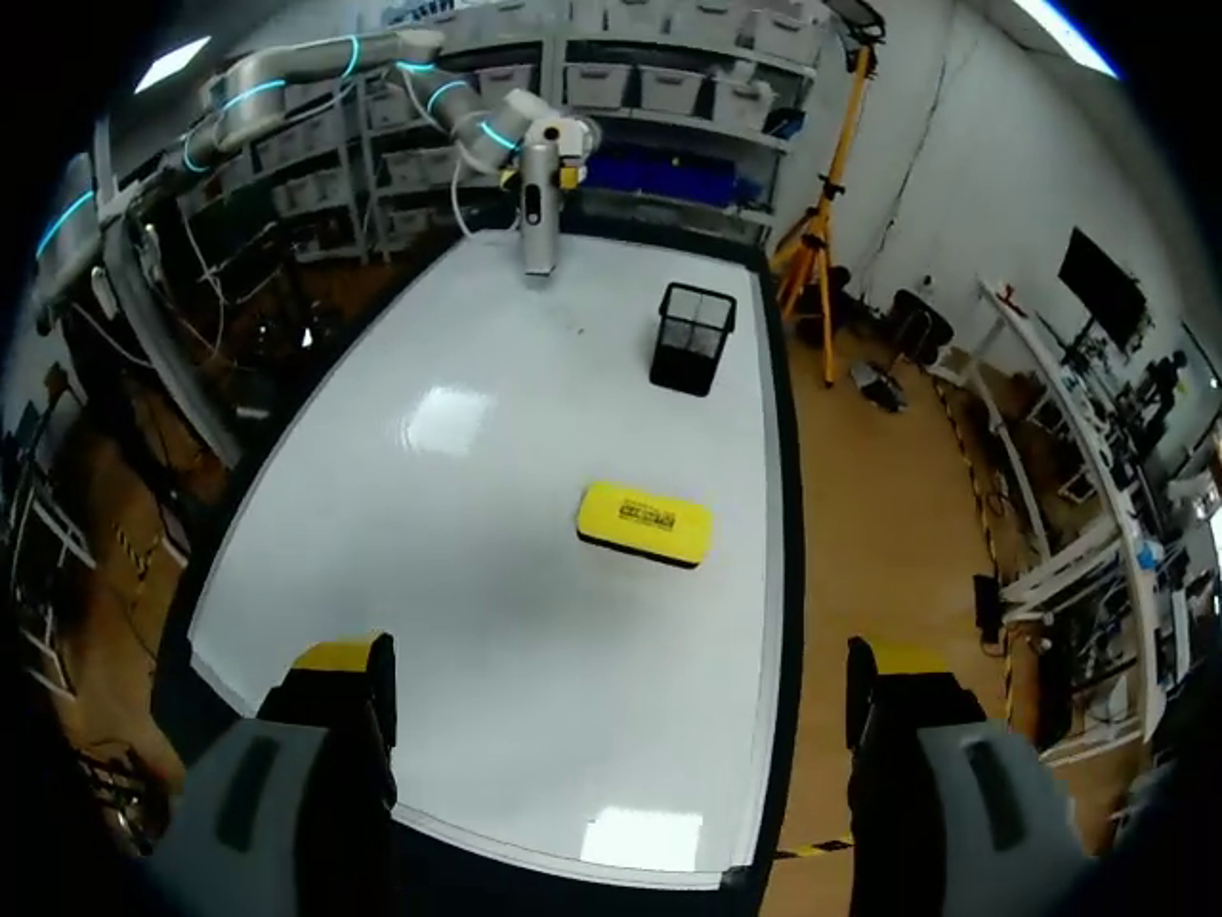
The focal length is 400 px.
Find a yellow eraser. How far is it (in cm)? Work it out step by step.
Position in the image: (669, 530)
Edges: (582, 507), (709, 540)
Apparent span = sqrt((709 - 582)**2 + (540 - 507)**2) = 131 px
Actual span ~ 10.9 cm
Depth = focal length * actual span / apparent span = 400 * 10.9 / 131 = 33.3 cm
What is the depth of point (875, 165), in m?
1.519
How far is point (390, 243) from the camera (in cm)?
206.3
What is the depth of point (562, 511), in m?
0.358
